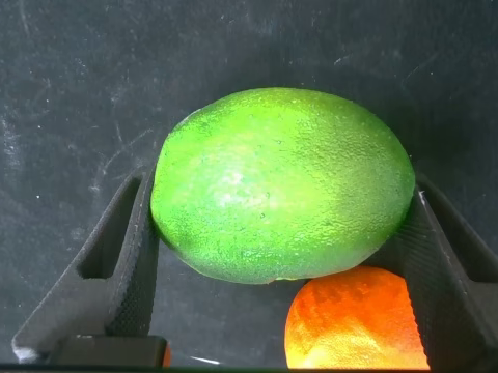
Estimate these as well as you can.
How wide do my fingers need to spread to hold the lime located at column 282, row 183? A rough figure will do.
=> 2 inches
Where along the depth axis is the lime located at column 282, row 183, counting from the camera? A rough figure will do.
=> 3 inches
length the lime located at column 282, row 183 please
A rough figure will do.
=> 3 inches
